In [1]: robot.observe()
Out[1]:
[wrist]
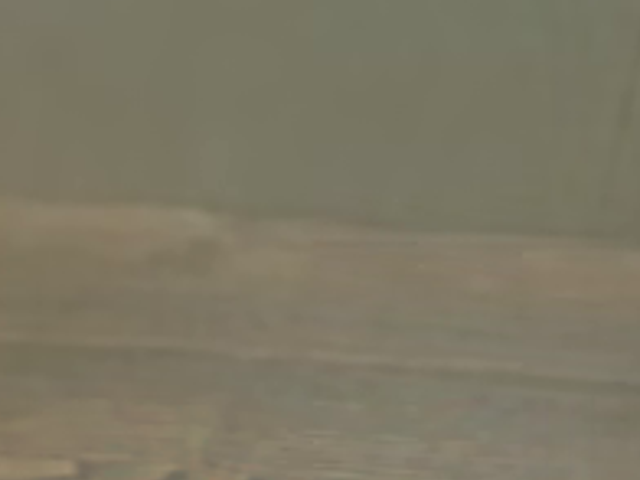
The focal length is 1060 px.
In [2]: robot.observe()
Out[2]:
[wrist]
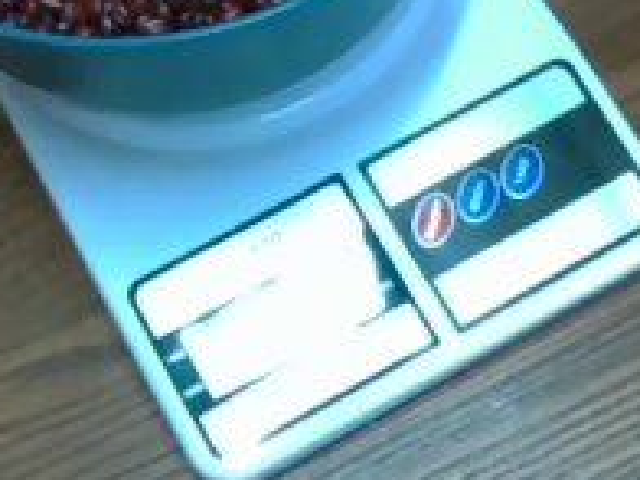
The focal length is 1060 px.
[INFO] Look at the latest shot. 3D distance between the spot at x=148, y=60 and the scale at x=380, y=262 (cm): 9.1
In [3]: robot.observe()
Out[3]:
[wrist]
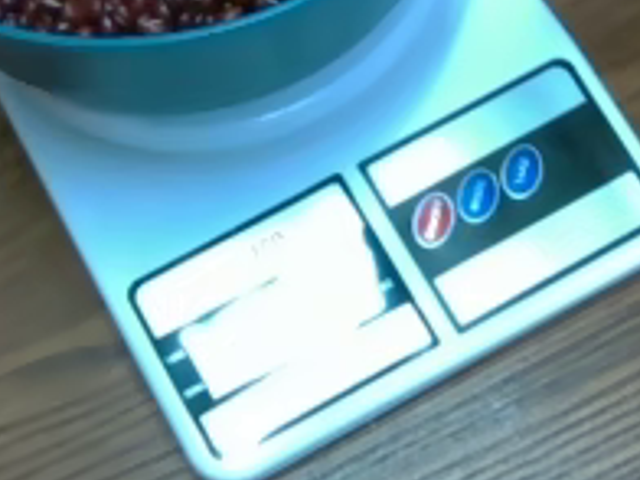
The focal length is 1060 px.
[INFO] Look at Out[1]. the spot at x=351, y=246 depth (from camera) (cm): 58.9
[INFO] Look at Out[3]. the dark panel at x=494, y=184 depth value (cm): 29.9
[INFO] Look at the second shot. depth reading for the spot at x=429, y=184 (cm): 29.9
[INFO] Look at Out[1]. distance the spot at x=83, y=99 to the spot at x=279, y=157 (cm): 11.3
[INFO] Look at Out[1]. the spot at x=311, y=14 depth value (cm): 57.6
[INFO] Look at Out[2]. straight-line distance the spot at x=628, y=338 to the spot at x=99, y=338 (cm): 15.1
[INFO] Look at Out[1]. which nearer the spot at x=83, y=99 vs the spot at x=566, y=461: spot at x=566, y=461
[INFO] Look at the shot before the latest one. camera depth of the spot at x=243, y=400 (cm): 28.1
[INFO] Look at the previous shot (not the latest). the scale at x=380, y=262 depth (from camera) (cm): 29.3
